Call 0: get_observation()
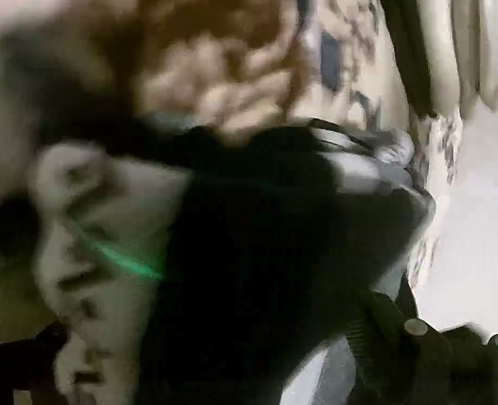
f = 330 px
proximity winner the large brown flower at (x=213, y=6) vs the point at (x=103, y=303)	The point at (x=103, y=303)
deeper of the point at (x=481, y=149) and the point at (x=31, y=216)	The point at (x=481, y=149)
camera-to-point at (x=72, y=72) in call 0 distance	8.1 cm
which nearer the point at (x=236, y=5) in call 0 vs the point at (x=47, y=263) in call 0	The point at (x=47, y=263) in call 0
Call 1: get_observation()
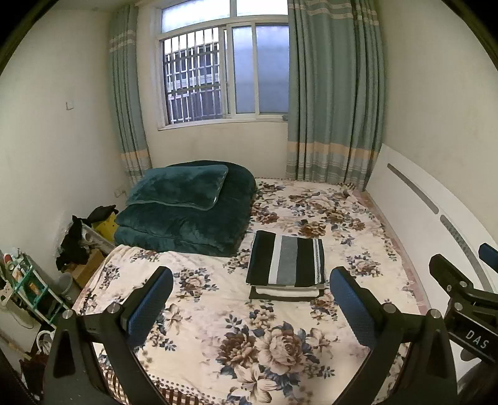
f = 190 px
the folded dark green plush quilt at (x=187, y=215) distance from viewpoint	96.9 cm
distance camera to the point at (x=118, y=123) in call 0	9.6 cm
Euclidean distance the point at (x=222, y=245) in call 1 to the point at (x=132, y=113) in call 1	157.5 cm
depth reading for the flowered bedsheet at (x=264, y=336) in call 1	57.7 cm
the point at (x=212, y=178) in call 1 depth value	110.9 cm
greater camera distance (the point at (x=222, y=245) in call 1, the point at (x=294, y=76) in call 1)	The point at (x=294, y=76) in call 1
